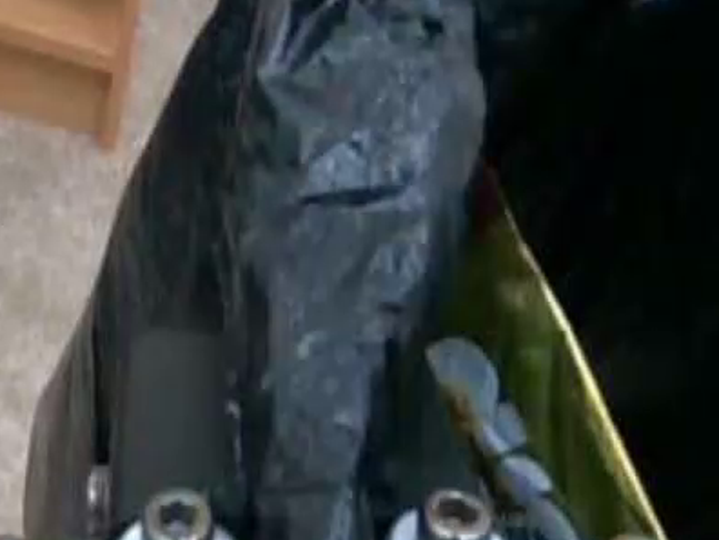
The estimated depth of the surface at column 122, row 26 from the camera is 69.0 cm.
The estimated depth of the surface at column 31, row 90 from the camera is 70.1 cm.
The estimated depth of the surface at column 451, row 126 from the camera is 11.8 cm.
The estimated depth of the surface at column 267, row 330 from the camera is 10.2 cm.
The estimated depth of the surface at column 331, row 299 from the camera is 10.4 cm.
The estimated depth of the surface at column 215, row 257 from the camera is 12.2 cm.
